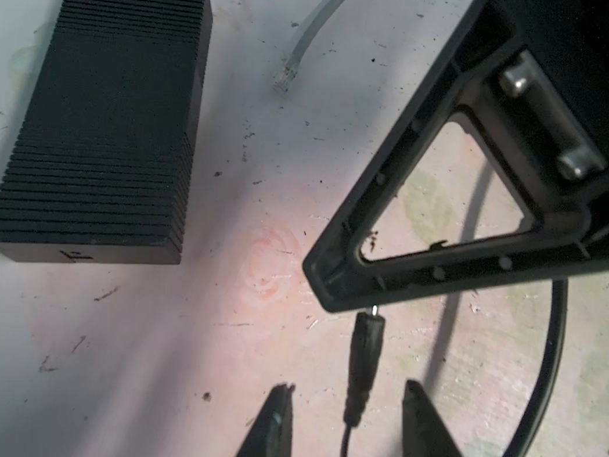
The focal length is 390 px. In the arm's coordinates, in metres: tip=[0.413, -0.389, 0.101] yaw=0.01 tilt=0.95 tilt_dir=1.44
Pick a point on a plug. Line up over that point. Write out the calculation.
Plug: pixel (365, 355)
Going straight down, the gripper lands at: (301, 394)
Gap right in the picture ≈ 0.007 m
Gap up in the picture ≈ 0.009 m
Picture right, in the arm's axes = (cos(yaw), sin(yaw)) = (cos(0.01), sin(0.01)) = (1.000, 0.010)
Picture up, in the arm's axes = (-sin(yaw), cos(yaw)) = (-0.010, 1.000)
Move = gap right × picture right + gap up × picture up = 0.007 × (1.000, 0.010) + 0.009 × (-0.010, 1.000) = (0.007, 0.009) m
Target = tip + move = (0.413, -0.389) + (0.007, 0.009) = (0.420, -0.380) m
Length of the move = √(0.007² + 0.009²) = 0.011 m
Lined up before moving (within 0.02 m)? 0.011 < 0.02, so yes
